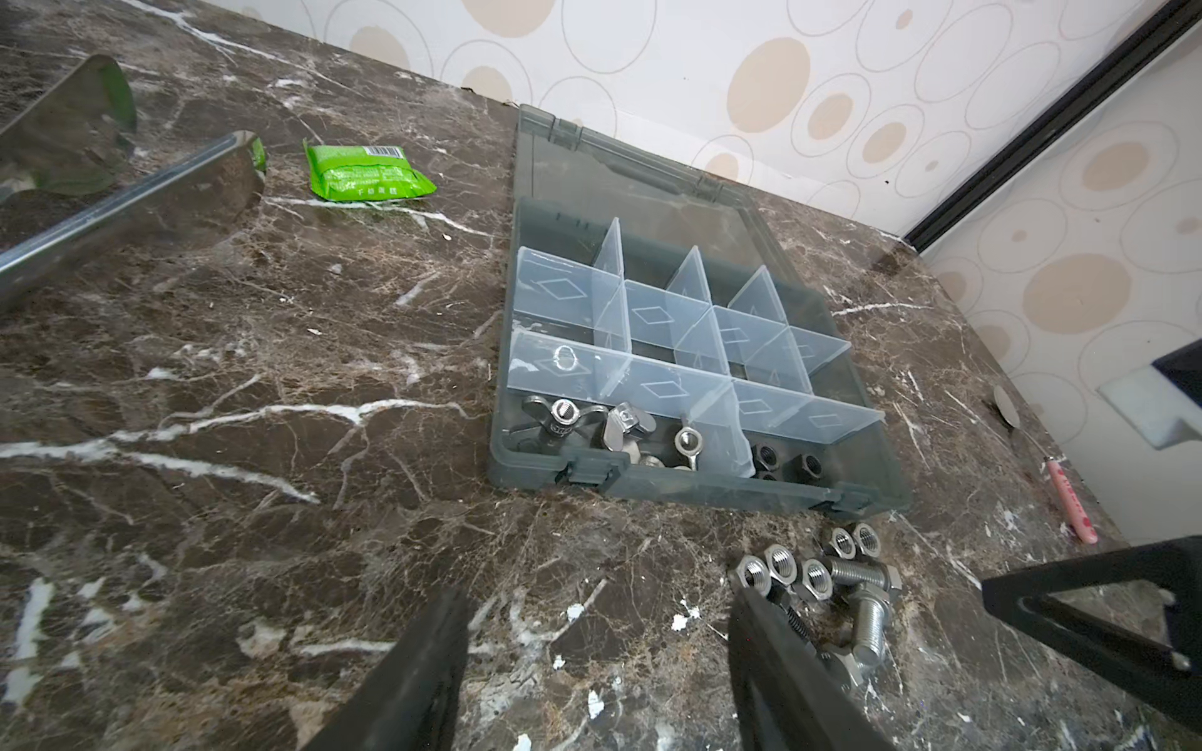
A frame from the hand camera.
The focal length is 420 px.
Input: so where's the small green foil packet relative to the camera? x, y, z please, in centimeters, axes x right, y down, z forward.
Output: -17.6, -13.5, 30.3
